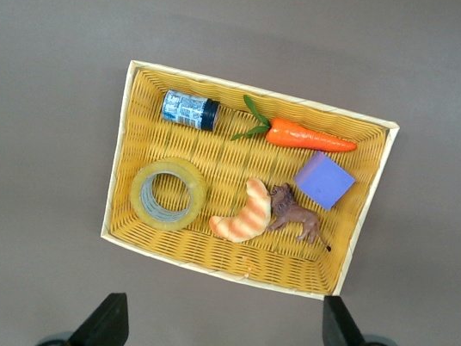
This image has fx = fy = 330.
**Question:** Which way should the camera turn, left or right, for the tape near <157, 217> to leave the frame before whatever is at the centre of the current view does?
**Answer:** right

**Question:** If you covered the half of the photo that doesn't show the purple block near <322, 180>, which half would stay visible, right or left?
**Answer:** right

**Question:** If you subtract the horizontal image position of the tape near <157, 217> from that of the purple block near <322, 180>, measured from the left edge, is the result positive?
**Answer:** yes

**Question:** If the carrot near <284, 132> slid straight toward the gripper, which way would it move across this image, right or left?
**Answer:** left

